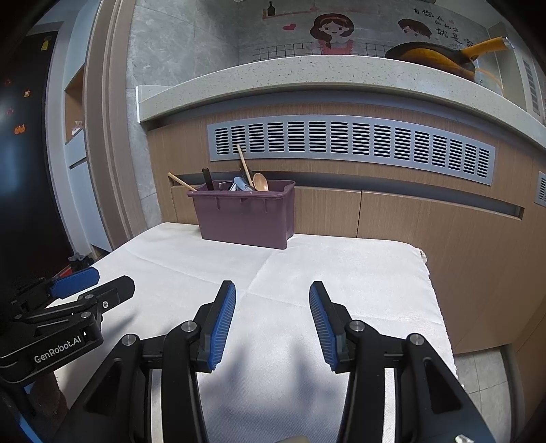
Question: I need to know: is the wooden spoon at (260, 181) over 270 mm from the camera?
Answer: Yes

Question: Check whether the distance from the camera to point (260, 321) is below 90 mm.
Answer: No

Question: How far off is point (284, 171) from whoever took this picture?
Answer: About 380 mm from the camera.

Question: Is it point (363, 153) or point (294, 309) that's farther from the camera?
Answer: I'd go with point (363, 153).

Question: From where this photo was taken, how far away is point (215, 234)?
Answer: Depth: 400 mm.

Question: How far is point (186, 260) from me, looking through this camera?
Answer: Close to 345 mm.

